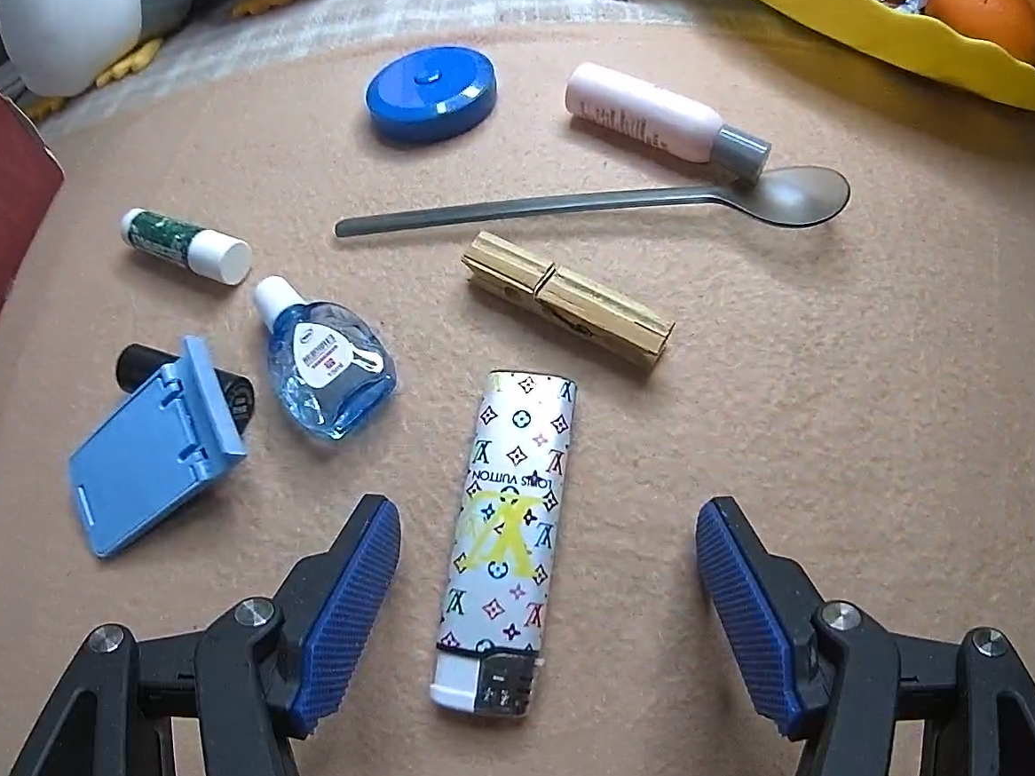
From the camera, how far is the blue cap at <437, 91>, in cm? 17.7 cm from the camera.
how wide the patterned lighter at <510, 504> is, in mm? About 23 mm across.
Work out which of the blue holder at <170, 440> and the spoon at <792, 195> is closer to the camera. The blue holder is in front.
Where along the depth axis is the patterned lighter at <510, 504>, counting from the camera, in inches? Close to 4.7 in.
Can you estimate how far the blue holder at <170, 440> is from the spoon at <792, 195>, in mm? roughly 196 mm
